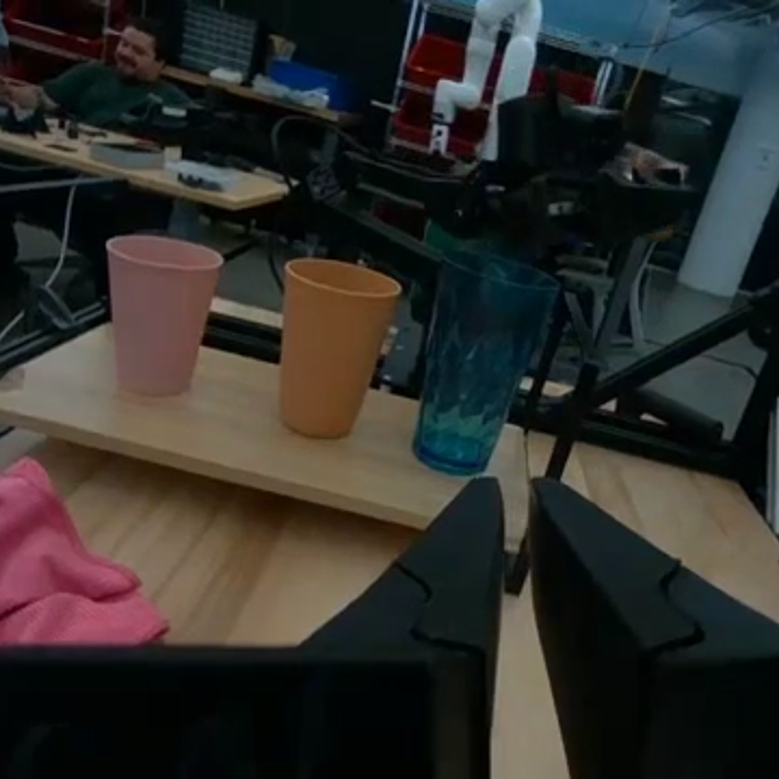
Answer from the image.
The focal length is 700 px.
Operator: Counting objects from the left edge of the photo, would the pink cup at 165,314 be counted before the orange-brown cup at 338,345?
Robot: yes
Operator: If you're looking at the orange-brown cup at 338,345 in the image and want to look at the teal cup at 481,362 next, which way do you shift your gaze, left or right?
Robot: right
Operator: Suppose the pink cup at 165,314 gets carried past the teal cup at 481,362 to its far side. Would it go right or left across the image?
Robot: right
